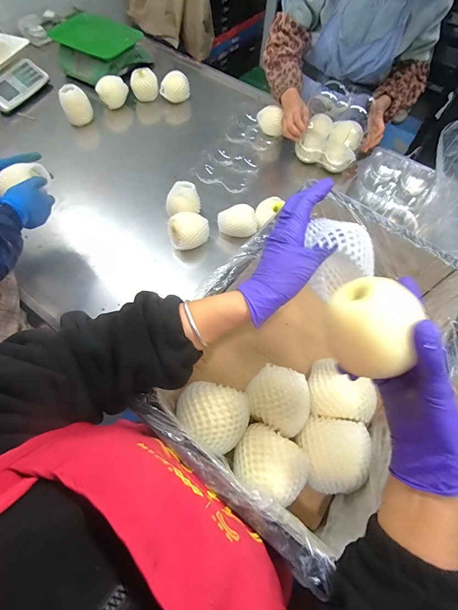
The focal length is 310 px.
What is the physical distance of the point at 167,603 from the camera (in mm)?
168

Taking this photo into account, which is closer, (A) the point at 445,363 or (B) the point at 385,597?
(B) the point at 385,597

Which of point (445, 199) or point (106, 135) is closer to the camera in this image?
point (445, 199)

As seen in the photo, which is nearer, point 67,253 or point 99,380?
point 99,380

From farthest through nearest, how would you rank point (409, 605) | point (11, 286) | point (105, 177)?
1. point (105, 177)
2. point (11, 286)
3. point (409, 605)

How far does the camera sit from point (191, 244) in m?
0.804

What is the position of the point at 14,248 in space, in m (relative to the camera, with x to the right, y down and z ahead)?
(-0.372, -0.098, 0.531)

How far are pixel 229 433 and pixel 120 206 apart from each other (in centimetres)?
74.6

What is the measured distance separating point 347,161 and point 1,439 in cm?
100.9

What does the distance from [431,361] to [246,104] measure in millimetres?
1091

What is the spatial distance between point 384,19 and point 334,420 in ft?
3.458

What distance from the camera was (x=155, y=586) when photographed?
0.563ft

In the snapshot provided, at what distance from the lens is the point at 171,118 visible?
3.815 ft

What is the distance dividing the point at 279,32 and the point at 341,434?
1.101m

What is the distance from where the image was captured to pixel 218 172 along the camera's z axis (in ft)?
3.144

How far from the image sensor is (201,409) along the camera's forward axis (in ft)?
1.256

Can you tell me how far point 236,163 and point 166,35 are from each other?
3.377 ft

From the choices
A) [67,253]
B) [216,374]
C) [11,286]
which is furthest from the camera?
[67,253]

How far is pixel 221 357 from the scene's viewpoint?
1.667ft

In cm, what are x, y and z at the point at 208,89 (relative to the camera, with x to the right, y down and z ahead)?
(-7.8, -81.4, 115.9)

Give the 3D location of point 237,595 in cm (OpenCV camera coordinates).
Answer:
(0.6, 19.3, 20.3)

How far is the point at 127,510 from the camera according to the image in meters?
0.196

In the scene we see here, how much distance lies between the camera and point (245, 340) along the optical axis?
20.77 inches
